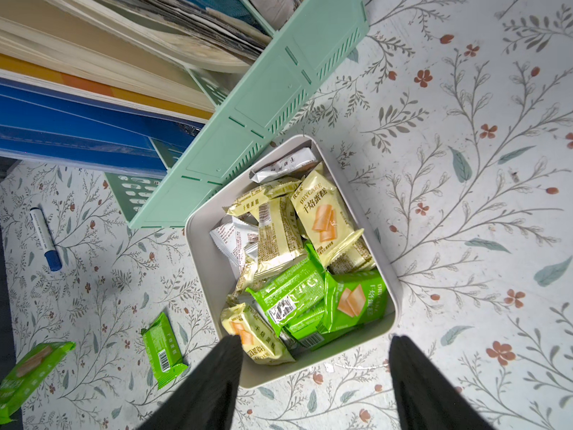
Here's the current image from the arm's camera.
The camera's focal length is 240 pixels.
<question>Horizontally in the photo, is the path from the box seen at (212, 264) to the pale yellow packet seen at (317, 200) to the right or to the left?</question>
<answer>right</answer>
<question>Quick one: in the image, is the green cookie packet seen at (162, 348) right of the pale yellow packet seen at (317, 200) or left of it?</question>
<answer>left</answer>
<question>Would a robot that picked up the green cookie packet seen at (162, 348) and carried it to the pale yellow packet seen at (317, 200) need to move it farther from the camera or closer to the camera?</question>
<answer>closer</answer>
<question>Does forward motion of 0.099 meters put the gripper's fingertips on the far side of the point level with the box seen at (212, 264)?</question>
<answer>no</answer>
